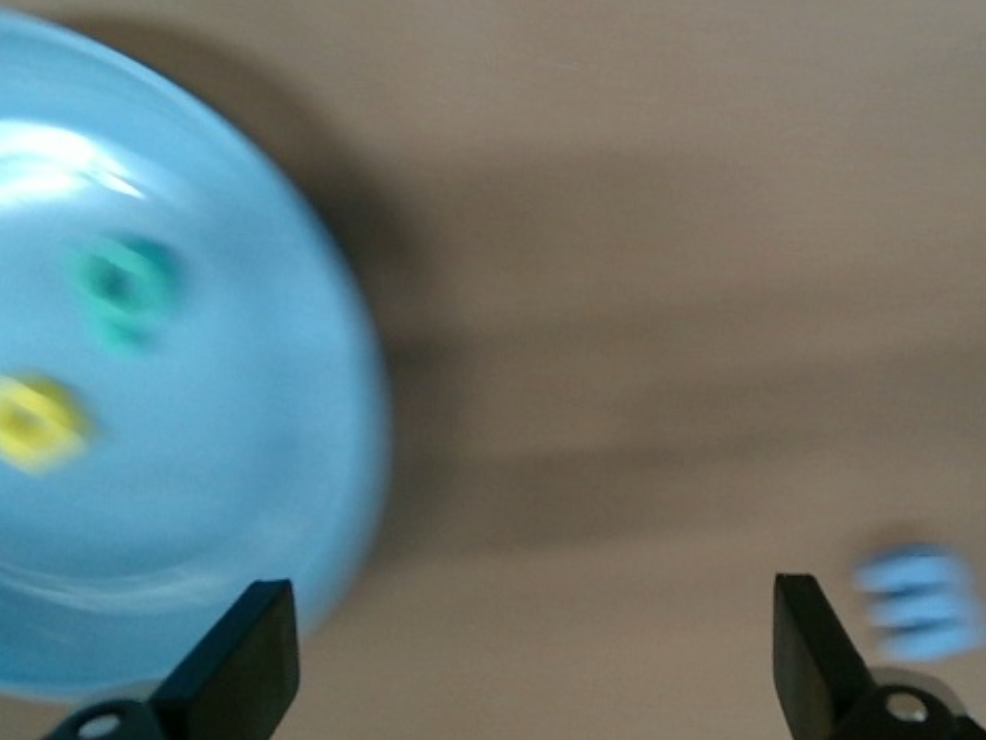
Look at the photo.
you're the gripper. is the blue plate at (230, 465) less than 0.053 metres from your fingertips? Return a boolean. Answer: false
